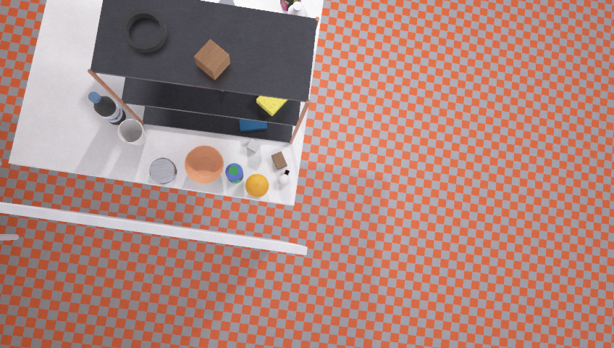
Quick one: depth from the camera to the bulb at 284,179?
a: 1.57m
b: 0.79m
a: 1.57m

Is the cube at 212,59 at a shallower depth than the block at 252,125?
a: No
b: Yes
b: Yes

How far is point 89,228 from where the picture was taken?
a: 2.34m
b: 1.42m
a: 2.34m

